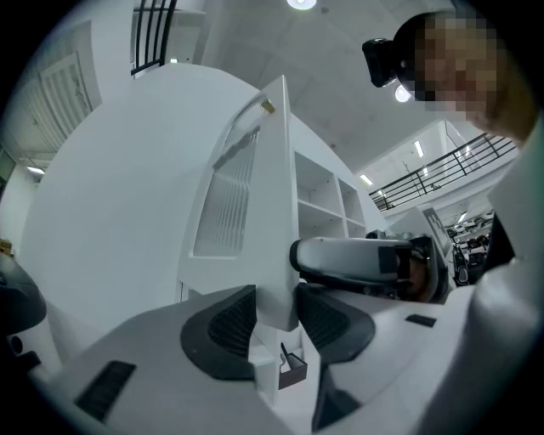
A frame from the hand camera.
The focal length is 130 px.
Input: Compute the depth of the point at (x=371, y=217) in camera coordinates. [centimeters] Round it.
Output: Maybe 152 centimeters.
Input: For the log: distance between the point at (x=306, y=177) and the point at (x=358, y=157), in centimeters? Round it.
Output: It comes to 542 centimeters.
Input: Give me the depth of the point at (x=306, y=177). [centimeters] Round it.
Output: About 82 centimeters.
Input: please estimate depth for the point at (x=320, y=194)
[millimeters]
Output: Somewhere near 853 millimeters.
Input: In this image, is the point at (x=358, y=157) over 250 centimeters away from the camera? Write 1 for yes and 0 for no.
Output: 1
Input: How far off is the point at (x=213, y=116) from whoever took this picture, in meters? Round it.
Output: I'd estimate 0.75 meters.
